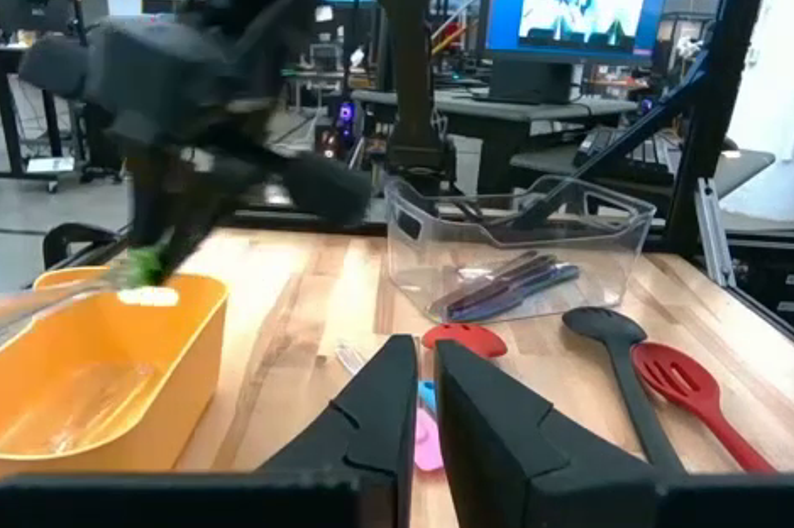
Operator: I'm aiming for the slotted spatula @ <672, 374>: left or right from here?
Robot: right
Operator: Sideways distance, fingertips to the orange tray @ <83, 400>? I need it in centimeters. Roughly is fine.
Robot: 22 to the left
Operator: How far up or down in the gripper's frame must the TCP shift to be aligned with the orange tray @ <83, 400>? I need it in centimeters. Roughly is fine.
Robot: 17 down
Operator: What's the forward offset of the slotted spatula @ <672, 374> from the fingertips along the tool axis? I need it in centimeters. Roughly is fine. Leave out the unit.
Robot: 29
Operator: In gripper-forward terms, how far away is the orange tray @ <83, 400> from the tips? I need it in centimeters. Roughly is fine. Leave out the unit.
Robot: 23
